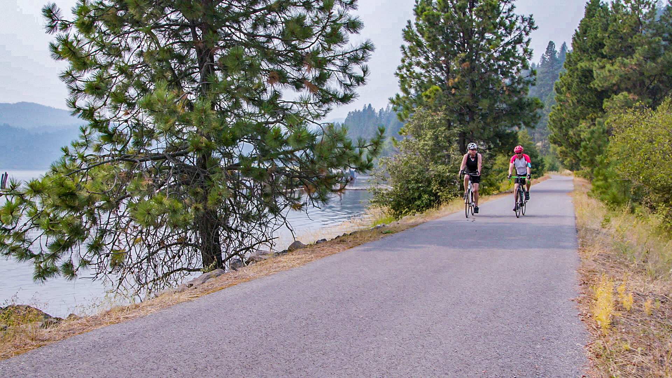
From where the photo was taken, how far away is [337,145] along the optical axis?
9.13m

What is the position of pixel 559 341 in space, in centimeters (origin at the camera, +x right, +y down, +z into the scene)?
(191, 130, 381)

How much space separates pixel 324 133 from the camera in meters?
9.06

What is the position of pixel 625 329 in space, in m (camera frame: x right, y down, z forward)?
(2.64, 1.28, 4.07)

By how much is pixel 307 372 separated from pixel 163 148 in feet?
22.5

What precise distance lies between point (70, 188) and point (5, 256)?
1440mm

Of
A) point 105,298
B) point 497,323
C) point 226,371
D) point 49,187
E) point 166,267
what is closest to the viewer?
point 226,371

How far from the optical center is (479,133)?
25.1 m

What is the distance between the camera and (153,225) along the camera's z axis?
7172 millimetres

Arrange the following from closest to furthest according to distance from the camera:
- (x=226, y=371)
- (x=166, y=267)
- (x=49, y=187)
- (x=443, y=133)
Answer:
(x=226, y=371) < (x=49, y=187) < (x=166, y=267) < (x=443, y=133)

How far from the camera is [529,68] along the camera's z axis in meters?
25.3

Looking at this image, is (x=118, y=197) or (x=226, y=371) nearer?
(x=226, y=371)

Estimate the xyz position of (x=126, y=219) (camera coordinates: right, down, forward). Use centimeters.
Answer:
(-433, 63, 922)

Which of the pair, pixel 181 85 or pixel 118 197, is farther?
pixel 181 85

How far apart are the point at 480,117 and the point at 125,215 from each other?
22.1 metres

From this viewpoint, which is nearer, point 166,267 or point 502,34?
point 166,267

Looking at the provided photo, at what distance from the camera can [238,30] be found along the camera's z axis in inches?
383

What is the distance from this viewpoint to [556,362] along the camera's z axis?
339 centimetres

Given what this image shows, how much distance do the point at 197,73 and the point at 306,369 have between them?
27.0ft

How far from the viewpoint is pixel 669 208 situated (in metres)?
12.8

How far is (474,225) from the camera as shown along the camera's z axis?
11.2 metres

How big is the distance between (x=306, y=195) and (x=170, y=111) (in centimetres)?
516

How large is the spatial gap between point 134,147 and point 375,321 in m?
6.78
